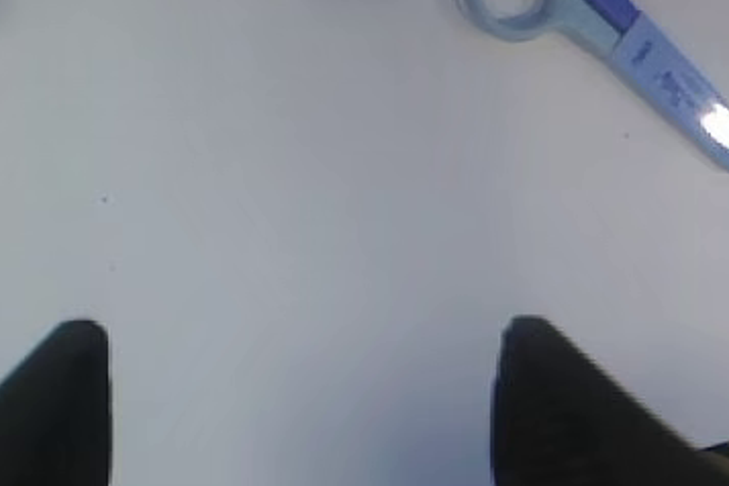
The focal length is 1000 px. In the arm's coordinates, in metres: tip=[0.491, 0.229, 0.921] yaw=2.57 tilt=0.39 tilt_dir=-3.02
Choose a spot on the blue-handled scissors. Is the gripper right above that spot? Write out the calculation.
Blue-handled scissors: at (593, 15)
Spot straight below the gripper: (132, 188)
Error right in the picture ≈ 0.127 m
Error up in the picture ≈ 0.043 m
Picture right, in the arm's axes = (cos(yaw), sin(yaw)) = (cos(2.57), sin(2.57)) = (-0.841, 0.541)
Picture up, in the arm's axes = (-sin(yaw), cos(yaw)) = (-0.541, -0.841)
Move = error right × picture right + error up × picture up = 0.127 × (-0.841, 0.541) + 0.043 × (-0.541, -0.841) = (-0.130, 0.033) m
Target = tip + move = (0.491, 0.229) + (-0.130, 0.033) = (0.361, 0.262) m
Length of the move = √((-0.130)² + 0.033²) = 0.134 m
Lined up (within 0.02 m)? 0.134 ≥ 0.02, so no
